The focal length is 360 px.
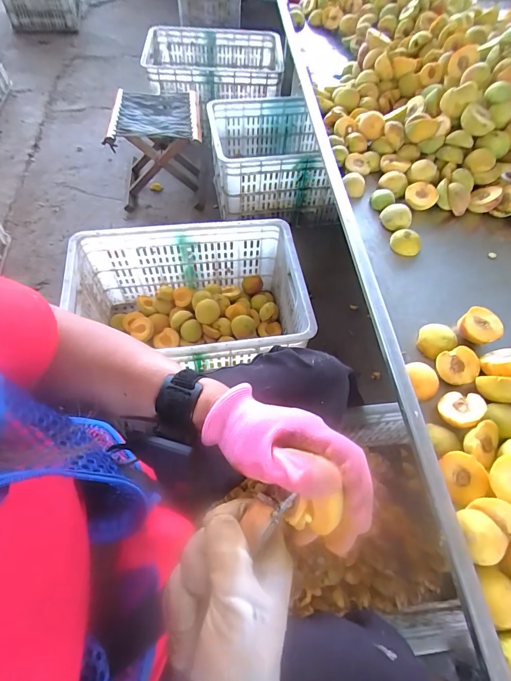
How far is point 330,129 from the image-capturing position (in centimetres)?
89.2

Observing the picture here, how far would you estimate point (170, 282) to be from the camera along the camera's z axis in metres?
1.063

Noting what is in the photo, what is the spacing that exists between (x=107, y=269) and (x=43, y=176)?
30.13 inches

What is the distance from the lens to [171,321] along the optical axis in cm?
102.0

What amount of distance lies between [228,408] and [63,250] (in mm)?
1183

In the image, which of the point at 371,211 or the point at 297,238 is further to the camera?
the point at 297,238

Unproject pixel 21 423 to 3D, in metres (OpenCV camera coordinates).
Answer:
(-0.131, 0.047, 0.203)

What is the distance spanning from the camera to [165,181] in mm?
1364

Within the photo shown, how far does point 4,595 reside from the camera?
0.190 m

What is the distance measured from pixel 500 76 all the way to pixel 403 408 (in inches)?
33.79

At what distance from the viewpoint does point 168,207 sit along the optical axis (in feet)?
4.424

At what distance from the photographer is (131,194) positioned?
4.409 feet

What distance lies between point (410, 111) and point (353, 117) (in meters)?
0.138

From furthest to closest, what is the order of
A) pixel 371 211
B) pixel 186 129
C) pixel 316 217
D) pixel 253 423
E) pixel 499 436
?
1. pixel 316 217
2. pixel 186 129
3. pixel 371 211
4. pixel 499 436
5. pixel 253 423

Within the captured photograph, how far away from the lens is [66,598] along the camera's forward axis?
22.0 cm

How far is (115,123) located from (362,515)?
1.378m

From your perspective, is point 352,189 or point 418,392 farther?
point 352,189

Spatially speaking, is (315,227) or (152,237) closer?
(152,237)

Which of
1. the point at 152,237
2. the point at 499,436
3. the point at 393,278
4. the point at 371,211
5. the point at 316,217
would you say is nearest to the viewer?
the point at 499,436

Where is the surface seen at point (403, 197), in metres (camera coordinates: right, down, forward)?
(0.331, -0.319, 0.810)

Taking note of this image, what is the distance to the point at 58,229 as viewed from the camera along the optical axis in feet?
4.102

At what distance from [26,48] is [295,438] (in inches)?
110.62

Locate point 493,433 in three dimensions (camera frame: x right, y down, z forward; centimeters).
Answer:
(32.9, 12.8, 49.9)
